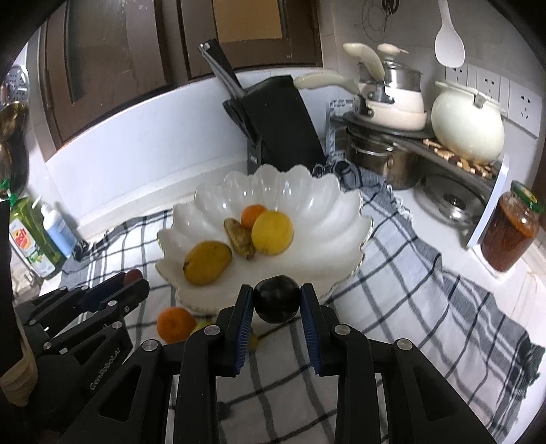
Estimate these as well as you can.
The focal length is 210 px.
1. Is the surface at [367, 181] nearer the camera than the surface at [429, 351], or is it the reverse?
The surface at [429, 351].
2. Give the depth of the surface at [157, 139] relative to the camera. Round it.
37 cm.
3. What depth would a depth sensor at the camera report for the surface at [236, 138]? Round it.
45 cm.
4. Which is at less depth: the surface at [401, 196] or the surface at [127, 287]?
The surface at [127, 287].
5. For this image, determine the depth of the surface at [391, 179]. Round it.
38 cm.
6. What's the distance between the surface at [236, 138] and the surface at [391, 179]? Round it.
36 cm.
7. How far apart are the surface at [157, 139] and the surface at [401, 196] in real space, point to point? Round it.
55 cm.
